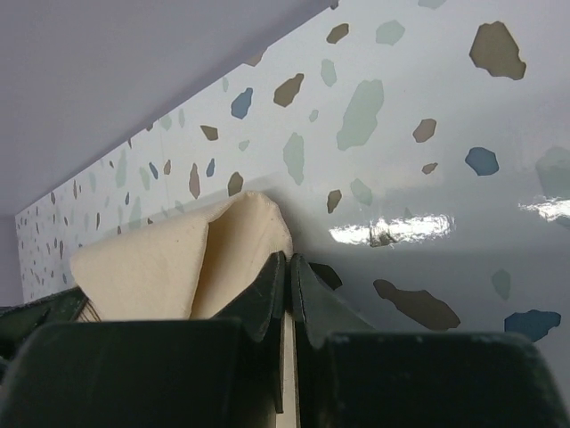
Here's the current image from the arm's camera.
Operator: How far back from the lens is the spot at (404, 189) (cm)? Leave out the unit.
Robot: 12.1
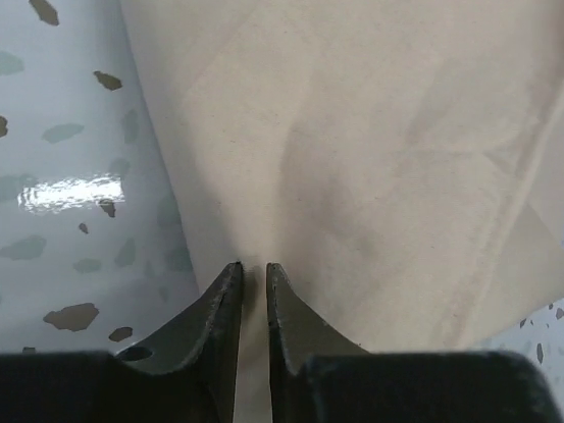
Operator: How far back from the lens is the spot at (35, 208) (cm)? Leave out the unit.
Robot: 16.4
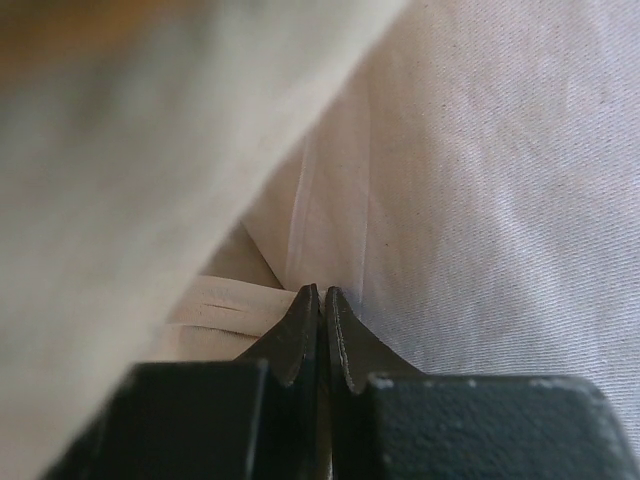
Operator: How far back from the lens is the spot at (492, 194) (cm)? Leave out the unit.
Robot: 8.9
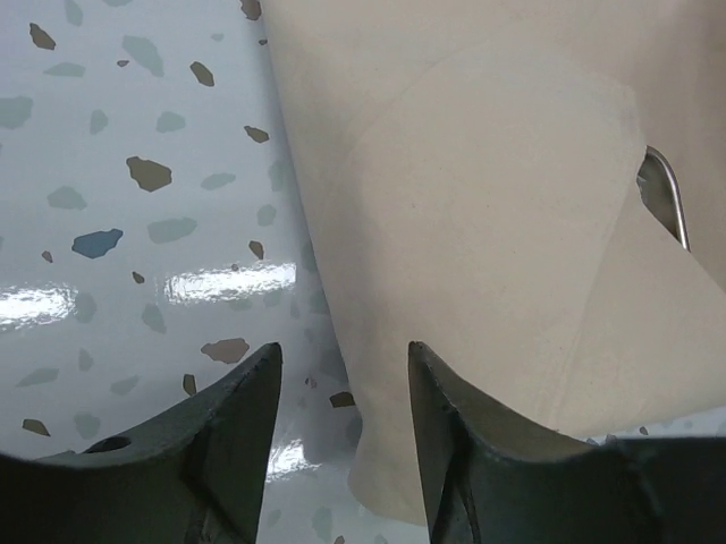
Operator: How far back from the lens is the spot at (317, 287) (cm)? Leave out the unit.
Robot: 22.8
